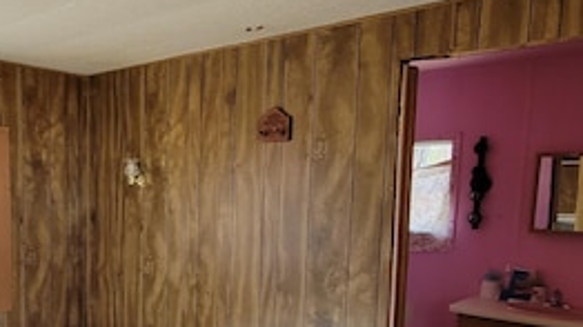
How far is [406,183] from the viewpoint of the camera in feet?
9.99

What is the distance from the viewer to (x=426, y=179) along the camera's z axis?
4728 millimetres

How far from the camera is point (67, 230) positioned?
3945 millimetres

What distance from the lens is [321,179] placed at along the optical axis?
324 centimetres

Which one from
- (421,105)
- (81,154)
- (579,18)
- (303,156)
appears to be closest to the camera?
(579,18)

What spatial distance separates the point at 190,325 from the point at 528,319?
199 centimetres

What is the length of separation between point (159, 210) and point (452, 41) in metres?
1.94

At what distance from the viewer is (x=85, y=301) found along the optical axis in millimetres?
4047

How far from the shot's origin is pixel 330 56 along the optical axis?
3.23 m

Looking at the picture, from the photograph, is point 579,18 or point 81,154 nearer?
point 579,18

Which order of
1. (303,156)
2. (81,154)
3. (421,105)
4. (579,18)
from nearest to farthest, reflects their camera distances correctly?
(579,18) → (303,156) → (81,154) → (421,105)

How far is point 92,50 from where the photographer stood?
3389 mm

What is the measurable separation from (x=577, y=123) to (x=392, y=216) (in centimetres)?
180

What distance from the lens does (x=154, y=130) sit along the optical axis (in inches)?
150

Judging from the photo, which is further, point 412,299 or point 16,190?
point 412,299

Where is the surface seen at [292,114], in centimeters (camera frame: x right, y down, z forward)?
(-3, -25, 334)

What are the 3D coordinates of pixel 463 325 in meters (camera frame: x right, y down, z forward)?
(1.04, 1.06, 4.00)

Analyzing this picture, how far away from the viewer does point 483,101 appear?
4.55 metres

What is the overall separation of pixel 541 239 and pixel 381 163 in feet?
5.84

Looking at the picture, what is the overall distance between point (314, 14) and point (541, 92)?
6.53 ft

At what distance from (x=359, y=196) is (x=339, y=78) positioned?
24.0 inches

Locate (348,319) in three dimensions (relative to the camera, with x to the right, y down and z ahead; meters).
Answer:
(0.27, 0.82, 3.11)

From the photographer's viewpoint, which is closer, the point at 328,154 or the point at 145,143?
the point at 328,154
